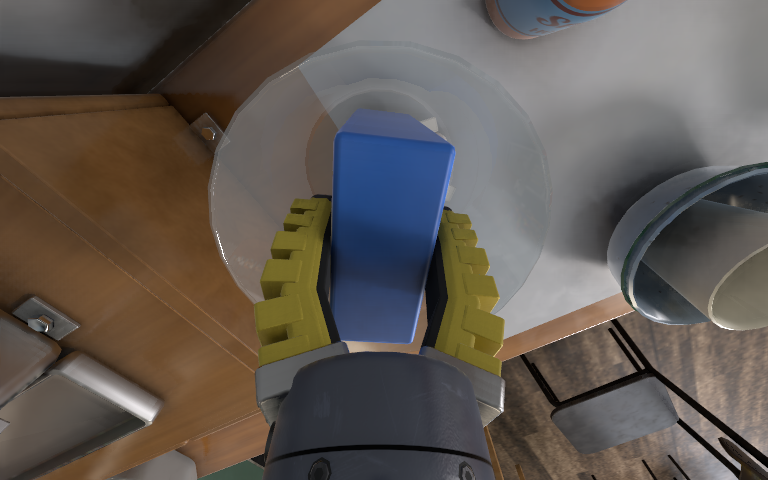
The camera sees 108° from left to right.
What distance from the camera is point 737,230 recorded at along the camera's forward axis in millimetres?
179

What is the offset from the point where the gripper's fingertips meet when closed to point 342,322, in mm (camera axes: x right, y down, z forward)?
(-16, 36, -2)

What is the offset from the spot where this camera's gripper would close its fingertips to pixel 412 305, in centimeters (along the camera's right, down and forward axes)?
(1.3, 2.8, -0.5)

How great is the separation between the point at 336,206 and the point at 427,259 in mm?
40

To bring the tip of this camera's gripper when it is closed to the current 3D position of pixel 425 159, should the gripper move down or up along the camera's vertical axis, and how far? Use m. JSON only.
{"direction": "up", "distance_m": 0.025}

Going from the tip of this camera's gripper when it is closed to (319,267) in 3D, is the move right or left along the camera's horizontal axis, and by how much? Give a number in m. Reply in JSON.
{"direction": "left", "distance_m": 0.020}

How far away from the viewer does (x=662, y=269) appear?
21.8cm

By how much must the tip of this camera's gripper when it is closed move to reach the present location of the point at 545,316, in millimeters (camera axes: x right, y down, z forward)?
(178, 84, 184)

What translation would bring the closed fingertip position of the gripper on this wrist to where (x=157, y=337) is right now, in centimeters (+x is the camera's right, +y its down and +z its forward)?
(-12.3, 5.4, 3.2)

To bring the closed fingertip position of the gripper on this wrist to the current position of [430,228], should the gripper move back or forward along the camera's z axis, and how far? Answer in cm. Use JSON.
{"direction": "back", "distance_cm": 2.2}

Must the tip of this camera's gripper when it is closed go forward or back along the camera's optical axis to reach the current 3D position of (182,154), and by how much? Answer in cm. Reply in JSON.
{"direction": "forward", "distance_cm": 6.4}

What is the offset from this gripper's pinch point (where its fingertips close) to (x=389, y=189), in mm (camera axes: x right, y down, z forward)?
(3, -17, -29)

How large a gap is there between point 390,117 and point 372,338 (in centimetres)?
11.4

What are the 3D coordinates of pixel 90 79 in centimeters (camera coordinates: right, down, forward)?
(-18.8, -10.3, 17.9)

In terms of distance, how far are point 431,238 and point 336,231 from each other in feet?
0.113

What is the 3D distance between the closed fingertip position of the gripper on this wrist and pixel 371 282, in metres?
0.021

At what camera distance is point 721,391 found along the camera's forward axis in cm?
175.3

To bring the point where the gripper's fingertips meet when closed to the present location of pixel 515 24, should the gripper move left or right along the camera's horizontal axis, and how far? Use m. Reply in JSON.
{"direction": "right", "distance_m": 0.077}

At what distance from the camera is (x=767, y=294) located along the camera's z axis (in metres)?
0.203

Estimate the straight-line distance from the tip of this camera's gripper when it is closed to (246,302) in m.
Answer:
0.106
